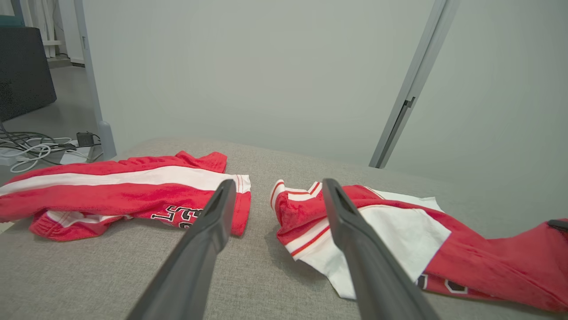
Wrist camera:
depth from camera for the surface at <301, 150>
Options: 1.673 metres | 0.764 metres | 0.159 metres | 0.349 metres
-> 0.764 metres
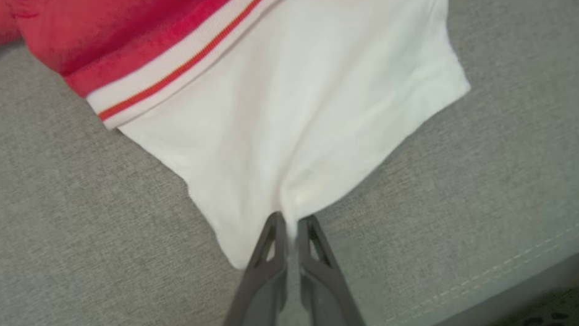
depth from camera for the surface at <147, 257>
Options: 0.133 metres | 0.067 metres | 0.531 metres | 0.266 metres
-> 0.133 metres
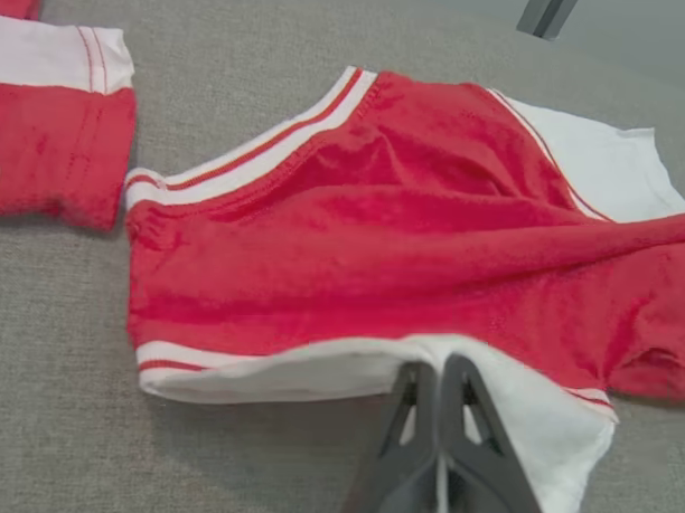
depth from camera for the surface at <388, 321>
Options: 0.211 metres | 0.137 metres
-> 0.211 metres
